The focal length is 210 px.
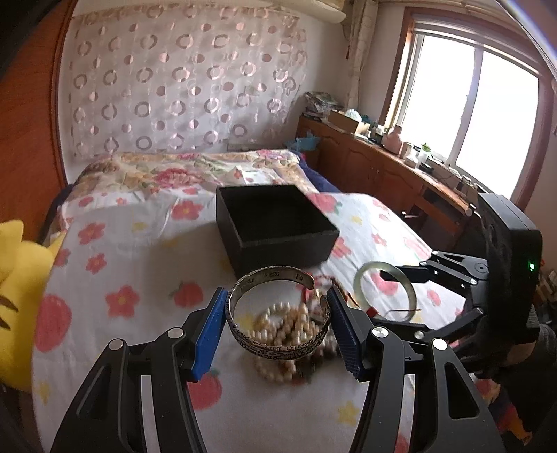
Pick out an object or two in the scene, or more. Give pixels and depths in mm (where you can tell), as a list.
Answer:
- open black box (282,251): 231 mm
- silver cuff bangle (275,348)
- flowered sheet (122,265): 213 mm
- wooden cabinet (383,174): 1363 mm
- jade bangle (383,265)
- yellow plush toy (17,278)

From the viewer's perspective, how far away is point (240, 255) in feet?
0.694

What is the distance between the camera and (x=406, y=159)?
1250 millimetres

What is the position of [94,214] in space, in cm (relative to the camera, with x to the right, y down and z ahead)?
(-31.7, -3.9, 26.7)

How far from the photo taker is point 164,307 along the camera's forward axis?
190 mm

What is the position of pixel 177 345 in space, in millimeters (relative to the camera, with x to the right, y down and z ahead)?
(-38, 41, 67)

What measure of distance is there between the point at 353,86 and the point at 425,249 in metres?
2.028

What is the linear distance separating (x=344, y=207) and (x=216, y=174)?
79.8 centimetres

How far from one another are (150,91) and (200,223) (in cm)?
180.0

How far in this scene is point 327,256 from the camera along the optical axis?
0.280 metres

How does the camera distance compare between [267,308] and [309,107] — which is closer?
[267,308]

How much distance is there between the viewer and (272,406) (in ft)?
0.453

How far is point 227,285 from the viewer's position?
23.2cm

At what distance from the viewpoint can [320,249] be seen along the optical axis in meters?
0.261

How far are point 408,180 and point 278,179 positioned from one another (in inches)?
34.22

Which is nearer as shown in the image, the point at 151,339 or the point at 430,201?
the point at 151,339

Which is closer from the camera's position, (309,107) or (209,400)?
(209,400)

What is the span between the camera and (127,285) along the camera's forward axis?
195 mm
